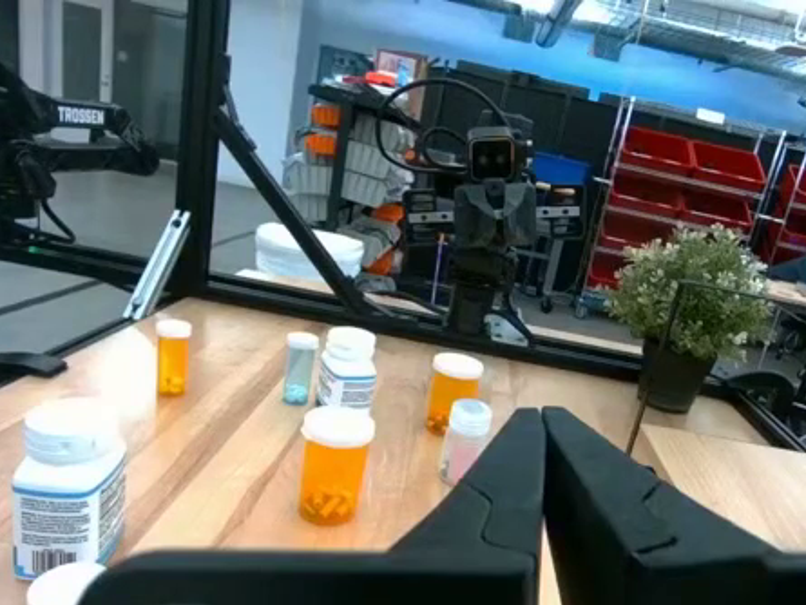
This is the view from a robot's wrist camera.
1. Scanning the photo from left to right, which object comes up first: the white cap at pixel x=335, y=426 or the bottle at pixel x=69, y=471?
The bottle
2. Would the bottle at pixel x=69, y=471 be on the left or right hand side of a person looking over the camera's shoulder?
Left
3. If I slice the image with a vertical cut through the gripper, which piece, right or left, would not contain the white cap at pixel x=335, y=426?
Right
